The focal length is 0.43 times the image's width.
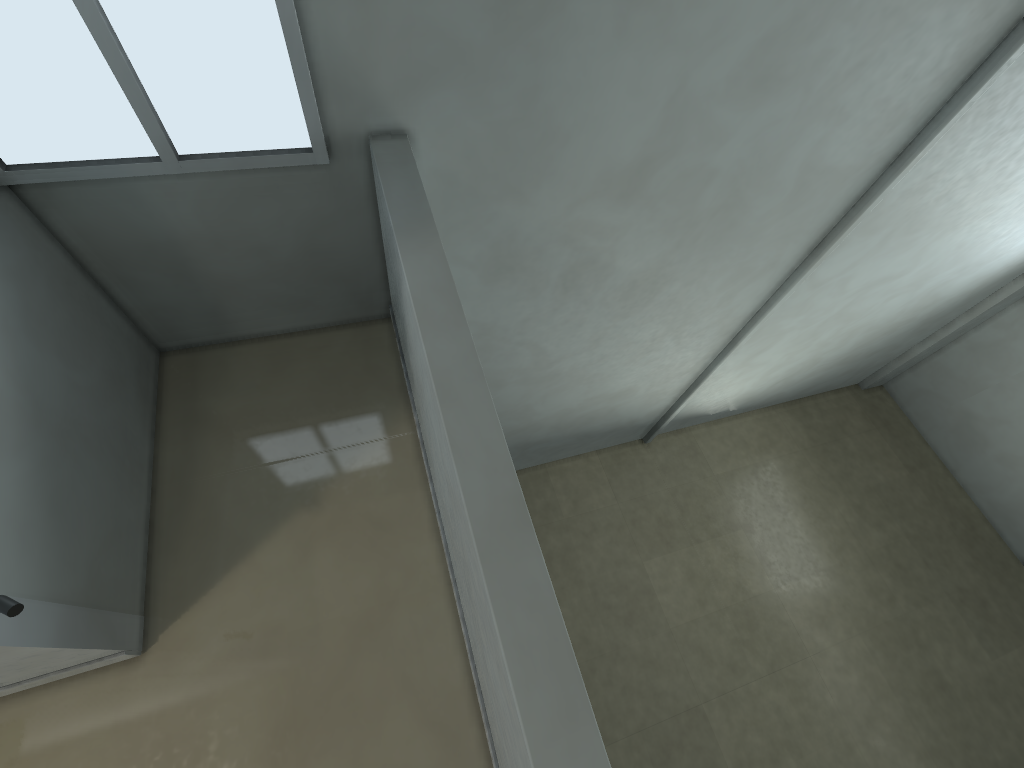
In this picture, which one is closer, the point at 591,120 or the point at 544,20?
the point at 544,20

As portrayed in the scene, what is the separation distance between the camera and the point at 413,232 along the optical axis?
1.255 metres

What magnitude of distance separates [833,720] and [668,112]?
5106 mm

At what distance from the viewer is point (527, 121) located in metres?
1.565

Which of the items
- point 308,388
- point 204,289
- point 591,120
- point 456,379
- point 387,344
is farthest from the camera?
point 387,344

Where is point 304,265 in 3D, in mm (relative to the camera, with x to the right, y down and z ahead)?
(-801, -458, 1797)

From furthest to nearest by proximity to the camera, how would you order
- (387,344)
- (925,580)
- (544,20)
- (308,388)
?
(925,580) > (387,344) > (308,388) > (544,20)

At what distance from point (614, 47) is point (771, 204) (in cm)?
134.2

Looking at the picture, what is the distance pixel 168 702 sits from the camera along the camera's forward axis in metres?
1.384

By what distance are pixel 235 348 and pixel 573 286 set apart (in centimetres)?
161.3

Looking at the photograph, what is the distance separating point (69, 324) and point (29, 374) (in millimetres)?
268

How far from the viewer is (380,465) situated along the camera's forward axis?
6.013ft

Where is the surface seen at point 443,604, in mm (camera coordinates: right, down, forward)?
(-237, 764, 1612)

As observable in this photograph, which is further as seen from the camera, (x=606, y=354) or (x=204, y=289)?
(x=606, y=354)

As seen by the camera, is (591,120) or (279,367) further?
(279,367)

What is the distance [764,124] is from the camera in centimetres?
188.3

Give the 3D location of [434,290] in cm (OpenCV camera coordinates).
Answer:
(-19.4, -23.4, 116.2)

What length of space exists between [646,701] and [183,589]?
3.861m

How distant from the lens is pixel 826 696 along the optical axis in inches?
163.55

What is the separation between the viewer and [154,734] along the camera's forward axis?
1.344 meters

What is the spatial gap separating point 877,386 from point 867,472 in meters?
1.380

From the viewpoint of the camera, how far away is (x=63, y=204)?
1352 millimetres

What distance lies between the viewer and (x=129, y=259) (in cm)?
155.9
